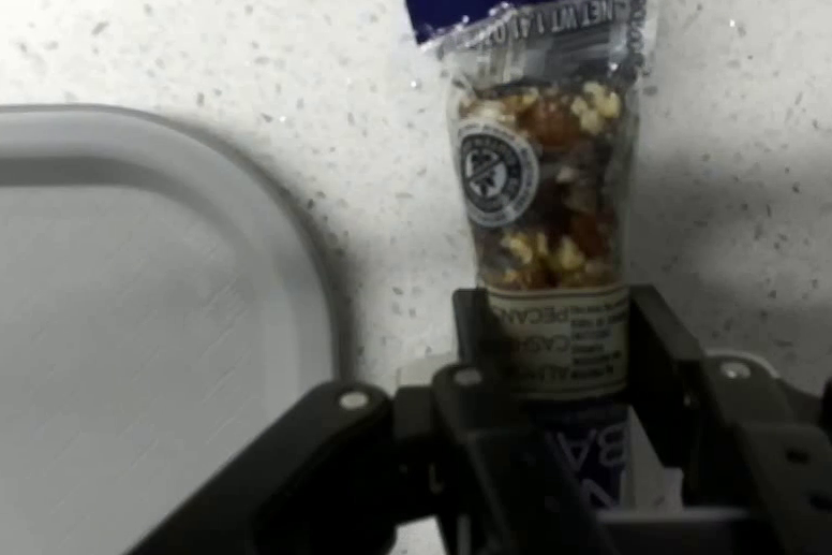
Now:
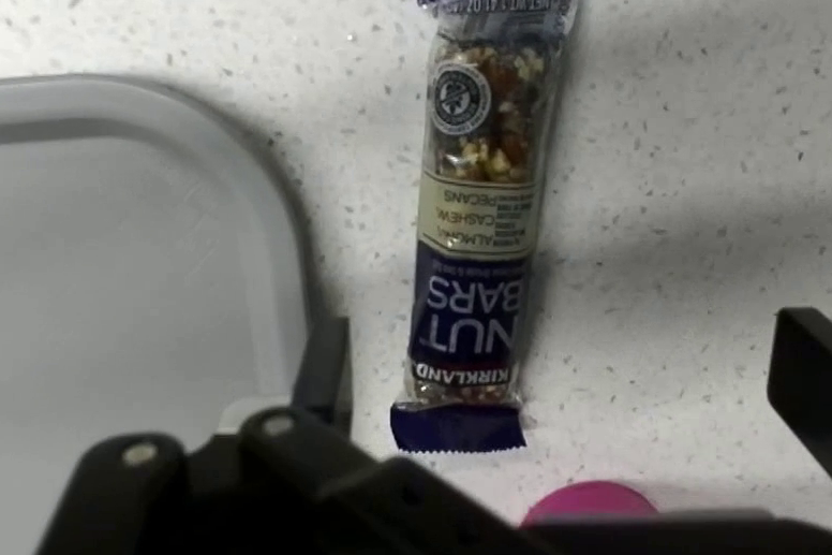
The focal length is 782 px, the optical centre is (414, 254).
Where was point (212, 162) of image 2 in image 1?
[237, 219]
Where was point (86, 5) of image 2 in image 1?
[112, 33]
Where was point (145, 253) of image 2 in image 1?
[150, 328]
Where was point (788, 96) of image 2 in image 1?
out of view
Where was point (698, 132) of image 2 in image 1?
out of view
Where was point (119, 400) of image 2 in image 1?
[101, 509]
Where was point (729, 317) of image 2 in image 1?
out of view
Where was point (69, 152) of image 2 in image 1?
[74, 201]
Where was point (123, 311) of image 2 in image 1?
[118, 398]
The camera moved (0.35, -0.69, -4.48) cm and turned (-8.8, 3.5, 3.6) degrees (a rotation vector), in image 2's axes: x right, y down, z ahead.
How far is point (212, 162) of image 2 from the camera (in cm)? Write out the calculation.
Match in image 1: (237, 219)
Lens distortion: small
Without the rotation = (237, 219) rotated by (8.8, -3.5, -3.6) degrees = (176, 109)
Parallax in y = 109 - 162 = -53 px
Pixels from centre = 109 - 254 = -145 px
Depth = (focal length * move down - pixels from centre * move ahead) / parallax = (782 * (-0.69) - (-145) * (-4.48)) / (-53) = (-539.58 - 649.6) / (-53) = -1189.18 / (-53) = 22.4 cm
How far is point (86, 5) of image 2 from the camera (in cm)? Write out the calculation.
Match in image 1: (112, 33)
Lens distortion: small
Without the rotation = (112, 33) rotated by (8.8, -3.5, -3.6) degrees = (18, -89)
Parallax in y = -89 - 5 = -94 px
Pixels from centre = -89 - 254 = -343 px
Depth = (focal length * move down - pixels from centre * move ahead) / parallax = (782 * (-0.69) - (-343) * (-4.48)) / (-94) = (-539.58 - 1536.64) / (-94) = -2076.22 / (-94) = 22.1 cm
